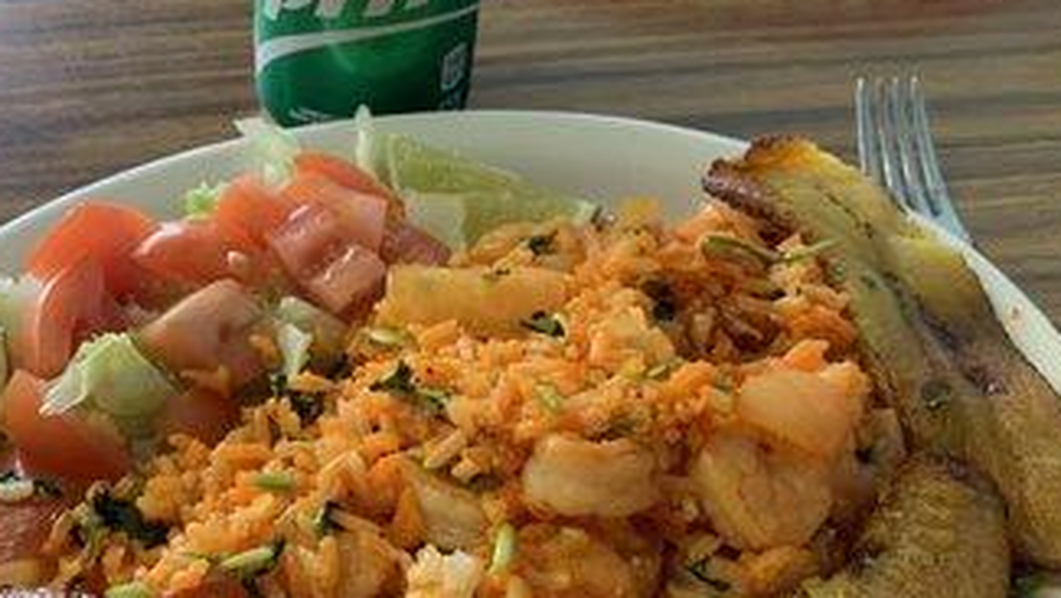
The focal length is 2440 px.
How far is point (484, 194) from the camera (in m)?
0.566
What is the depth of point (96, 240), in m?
0.534
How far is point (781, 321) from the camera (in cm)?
50.5
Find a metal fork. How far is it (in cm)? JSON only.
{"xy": [928, 194], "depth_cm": 60.5}
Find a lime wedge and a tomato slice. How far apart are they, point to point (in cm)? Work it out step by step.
Lime wedge: pixel (465, 191), depth ≈ 56.7 cm
Tomato slice: pixel (60, 436), depth ≈ 50.2 cm
Offset across the image ≈ 10.3 cm
Depth offset = 56.7 - 50.2 = 6.5 cm
Straight-line distance = sqrt(offset across the image^2 + depth offset^2) = sqrt(10.3^2 + 6.5^2) = 12.2 cm
